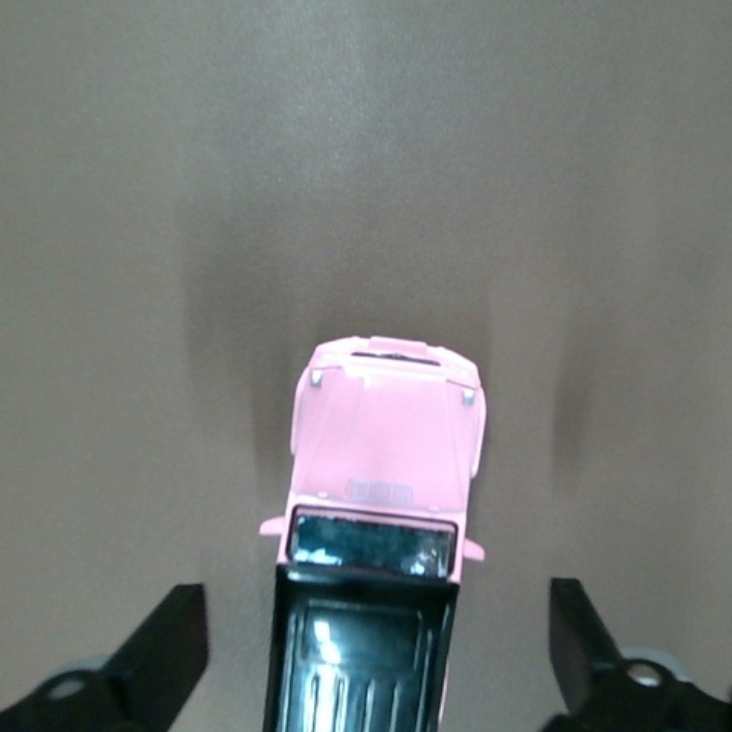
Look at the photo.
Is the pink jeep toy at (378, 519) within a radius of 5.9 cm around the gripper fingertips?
yes

